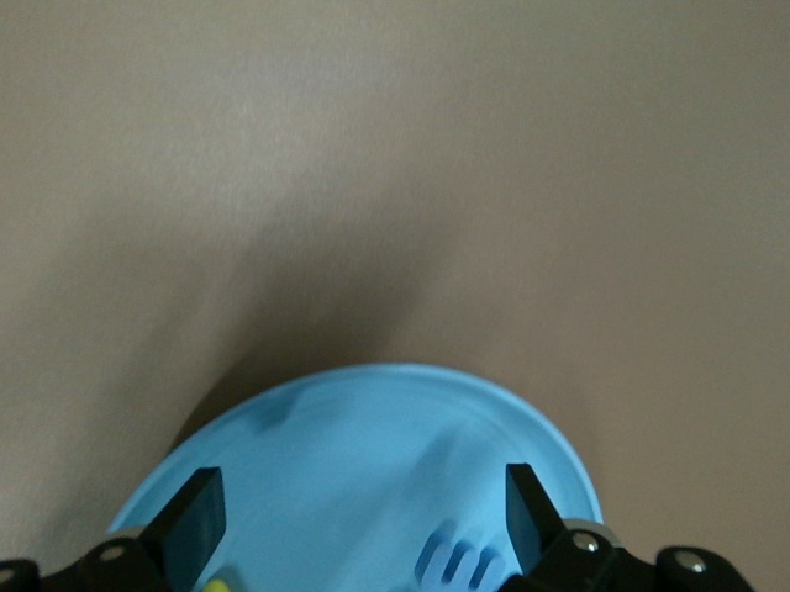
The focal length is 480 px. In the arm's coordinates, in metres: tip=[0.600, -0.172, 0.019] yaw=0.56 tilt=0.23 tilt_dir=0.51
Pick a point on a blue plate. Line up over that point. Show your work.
Blue plate: pixel (372, 432)
Going straight down, the gripper lands at: (355, 443)
Error right in the image ≈ 0.006 m
Error up in the image ≈ 0.004 m
Image right, in the arm's axes = (cos(yaw), sin(yaw)) = (cos(0.56), sin(0.56)) = (0.847, 0.531)
Image up, in the arm's axes = (-sin(yaw), cos(yaw)) = (-0.531, 0.847)
Move = error right × image right + error up × image up = 0.006 × (0.847, 0.531) + 0.004 × (-0.531, 0.847) = (0.003, 0.007) m
New position = tip + move = (0.600, -0.172) + (0.003, 0.007) = (0.603, -0.165) m
Distance to move = √(0.003² + 0.007²) = 0.008 m
Lined up already (within 0.02 m)? 0.008 < 0.02, so yes
